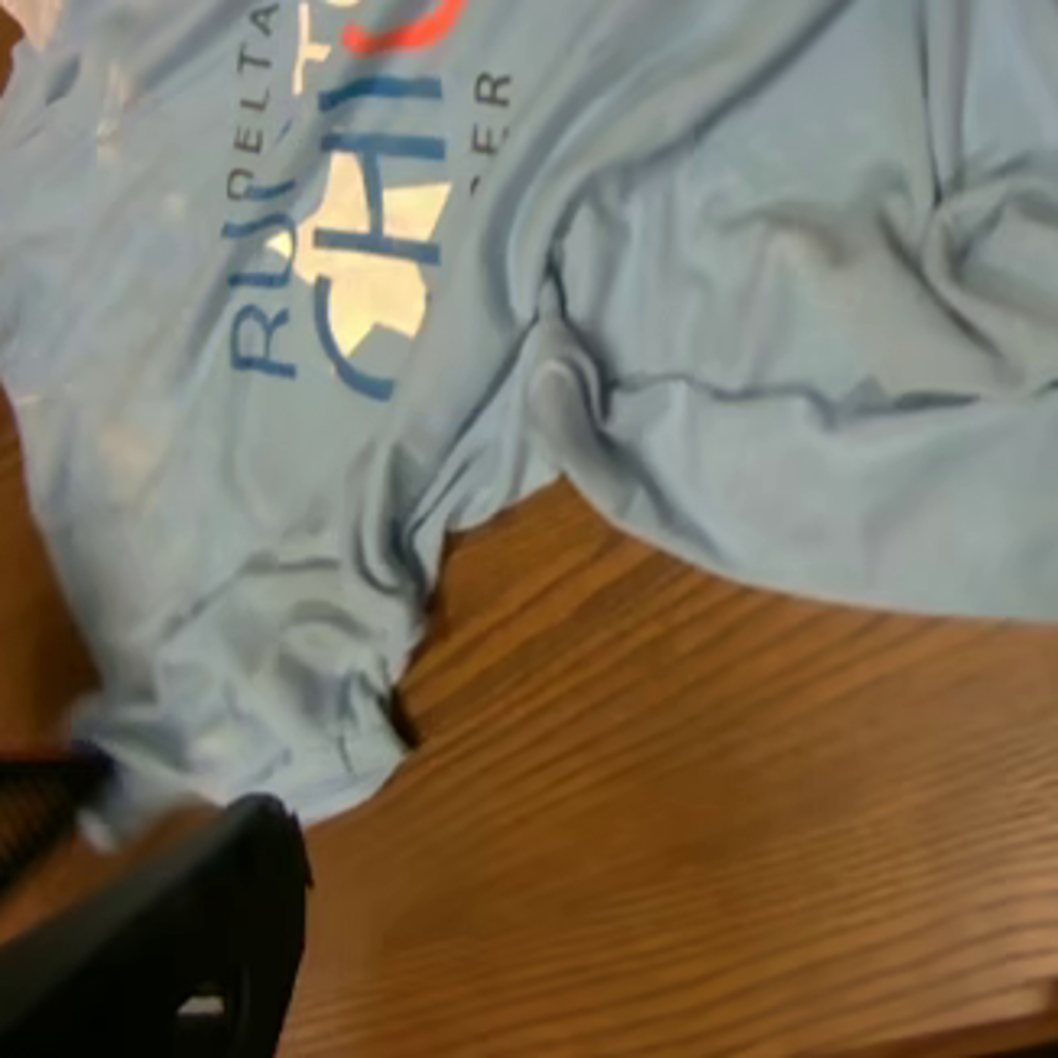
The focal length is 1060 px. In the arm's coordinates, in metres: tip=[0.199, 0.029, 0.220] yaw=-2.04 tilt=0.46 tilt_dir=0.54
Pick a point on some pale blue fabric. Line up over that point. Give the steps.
Pale blue fabric: pixel (1001, 212)
Spot straight below the gripper: (998, 453)
Error right in the image: about -0.003 m
Error up in the image: about 0.067 m
Image right, in the arm's axes = (cos(yaw), sin(yaw)) = (cos(-2.04), sin(-2.04)) = (-0.452, -0.892)
Image up, in the arm's axes = (-sin(yaw), cos(yaw)) = (0.892, -0.452)
Move = error right * image right + error up * image up = -0.003 * (-0.452, -0.892) + 0.067 * (0.892, -0.452) = (0.061, -0.028) m
Target = tip + move = (0.199, 0.029) + (0.061, -0.028) = (0.260, 0.001) m
Length of the move = sqrt(0.061^2 + (-0.028)^2) = 0.067 m
Lined up to begin with (within 0.02 m)? 0.067 >= 0.02, so no
